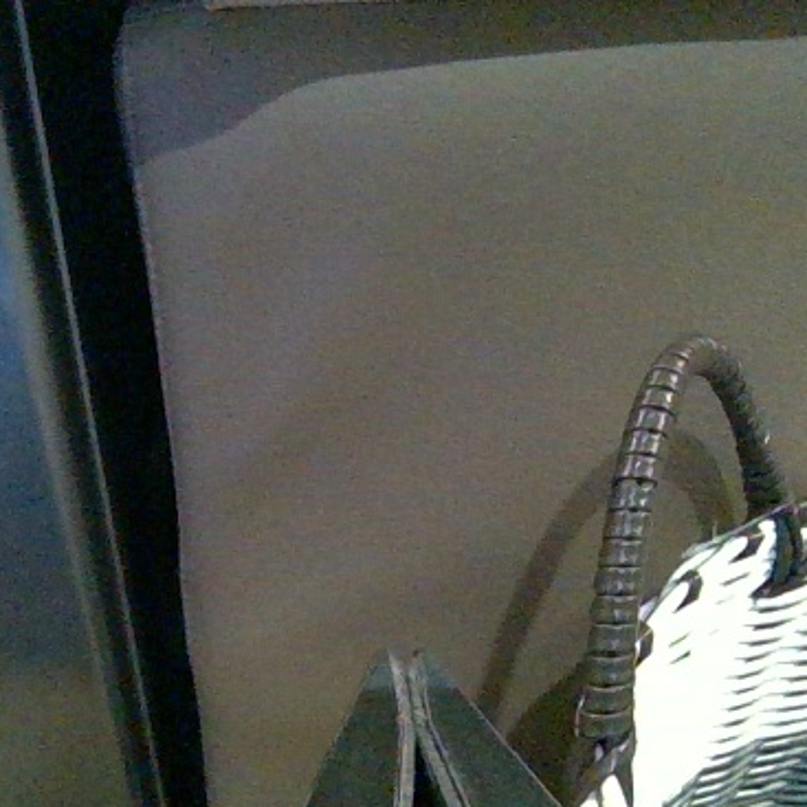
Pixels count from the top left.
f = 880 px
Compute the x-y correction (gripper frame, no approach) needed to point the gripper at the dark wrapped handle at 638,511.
6.6 centimeters to the right / 3.6 centimeters down
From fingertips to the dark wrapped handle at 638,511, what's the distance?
11.9 centimeters
